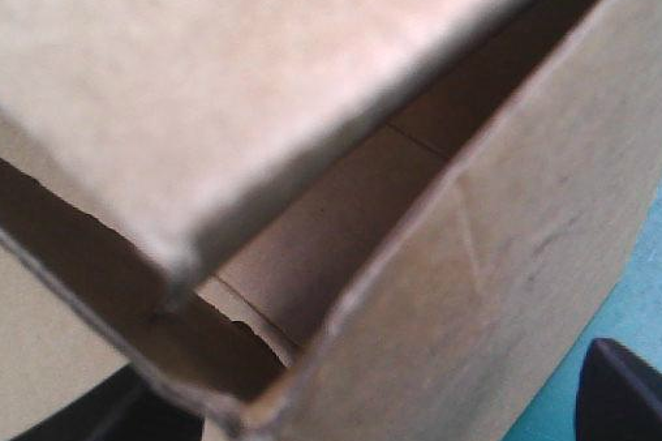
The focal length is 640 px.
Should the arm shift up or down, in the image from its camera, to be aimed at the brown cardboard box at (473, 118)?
up

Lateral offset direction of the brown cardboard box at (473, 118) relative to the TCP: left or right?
right

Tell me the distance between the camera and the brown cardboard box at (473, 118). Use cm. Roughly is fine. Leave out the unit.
26

